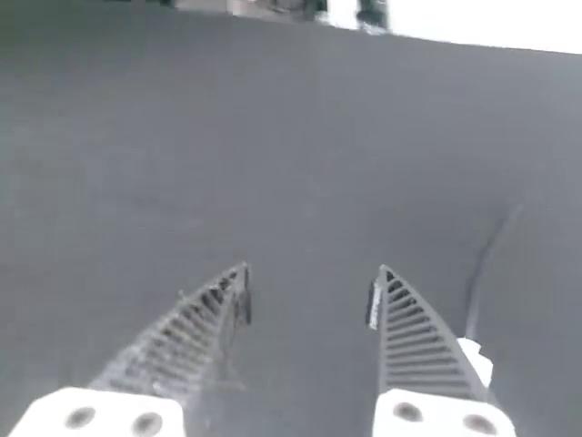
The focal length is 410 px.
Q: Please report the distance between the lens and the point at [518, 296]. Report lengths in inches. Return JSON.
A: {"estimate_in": 12.4}
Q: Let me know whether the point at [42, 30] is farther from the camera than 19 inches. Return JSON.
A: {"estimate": false}
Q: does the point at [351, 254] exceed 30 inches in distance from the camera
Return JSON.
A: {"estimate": false}
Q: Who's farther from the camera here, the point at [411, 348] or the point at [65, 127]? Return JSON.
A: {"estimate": "point at [65, 127]"}
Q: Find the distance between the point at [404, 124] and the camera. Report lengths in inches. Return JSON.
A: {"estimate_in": 13.3}
